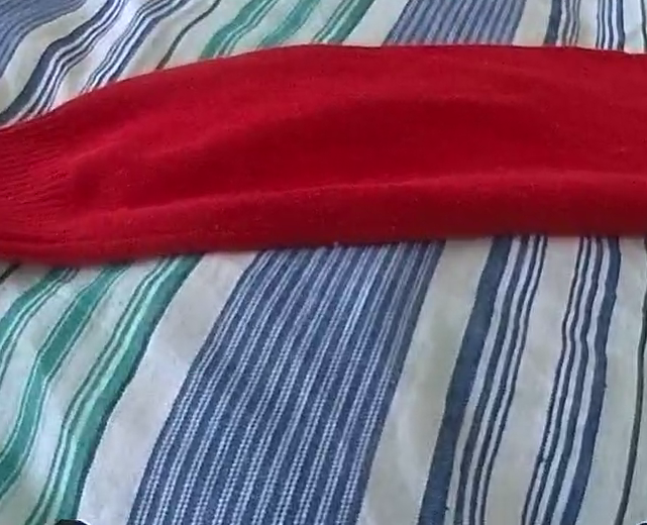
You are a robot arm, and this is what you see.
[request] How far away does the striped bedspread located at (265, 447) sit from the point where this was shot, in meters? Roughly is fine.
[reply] ~0.15 meters
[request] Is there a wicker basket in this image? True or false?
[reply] False
